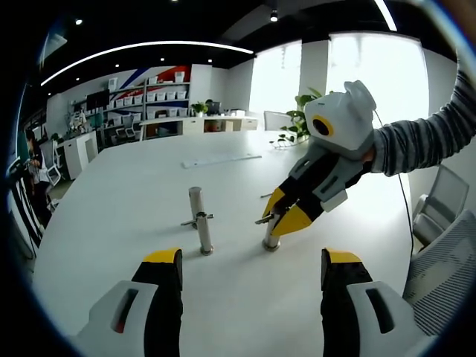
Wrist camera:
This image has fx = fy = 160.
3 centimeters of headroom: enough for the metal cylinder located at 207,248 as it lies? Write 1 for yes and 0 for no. 0
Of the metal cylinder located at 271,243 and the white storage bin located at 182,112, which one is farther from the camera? I'd go with the white storage bin.
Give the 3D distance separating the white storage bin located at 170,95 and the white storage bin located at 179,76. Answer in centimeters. They're about 71.8 centimeters apart.
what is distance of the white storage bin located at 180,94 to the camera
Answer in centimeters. The depth is 409.1 centimeters.
